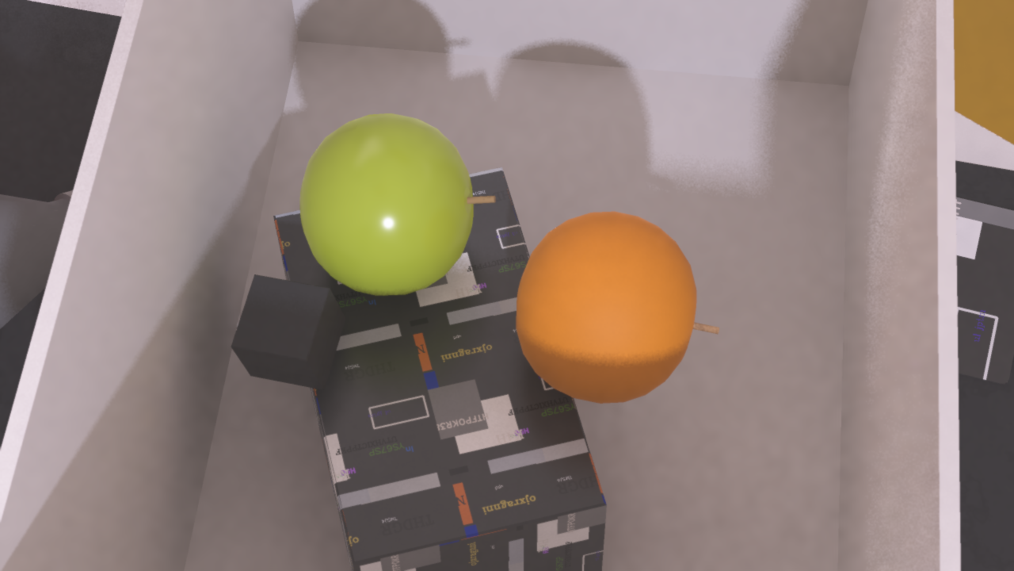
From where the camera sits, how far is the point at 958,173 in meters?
0.847

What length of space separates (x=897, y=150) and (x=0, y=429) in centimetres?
37.2

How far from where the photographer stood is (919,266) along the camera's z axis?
599mm

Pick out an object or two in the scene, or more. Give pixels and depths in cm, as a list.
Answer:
- cube [288, 331]: 69.3 cm

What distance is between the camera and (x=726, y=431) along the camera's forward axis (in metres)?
0.778

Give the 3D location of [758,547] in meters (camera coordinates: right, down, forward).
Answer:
(0.097, 0.101, 0.751)

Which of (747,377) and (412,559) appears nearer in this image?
(412,559)

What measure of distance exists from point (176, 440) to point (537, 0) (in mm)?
259

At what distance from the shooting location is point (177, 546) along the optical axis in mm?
734

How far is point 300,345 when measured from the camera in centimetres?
69.0

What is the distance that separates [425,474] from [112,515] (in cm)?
11.6

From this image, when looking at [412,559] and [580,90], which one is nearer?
[412,559]

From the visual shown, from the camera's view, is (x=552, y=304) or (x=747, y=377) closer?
(x=552, y=304)

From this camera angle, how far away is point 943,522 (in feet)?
1.700

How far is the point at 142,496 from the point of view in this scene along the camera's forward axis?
0.674 m

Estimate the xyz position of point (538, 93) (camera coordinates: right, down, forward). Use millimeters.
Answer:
(14, -86, 869)

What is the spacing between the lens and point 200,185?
719mm

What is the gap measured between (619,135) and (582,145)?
17 mm
